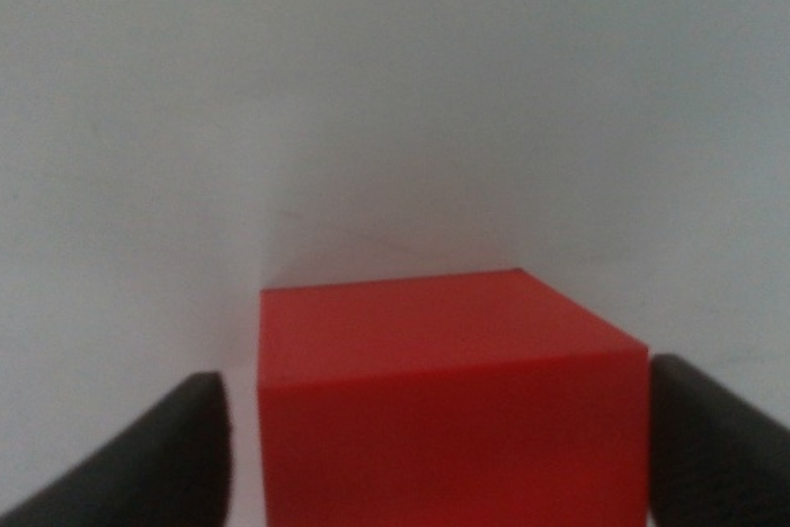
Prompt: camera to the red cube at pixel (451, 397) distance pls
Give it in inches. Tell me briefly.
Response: 3.9 inches from the camera.

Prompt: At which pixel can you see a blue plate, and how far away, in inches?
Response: The camera can't see the blue plate from here.

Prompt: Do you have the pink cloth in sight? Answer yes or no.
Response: No.

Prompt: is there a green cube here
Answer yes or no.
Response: No.

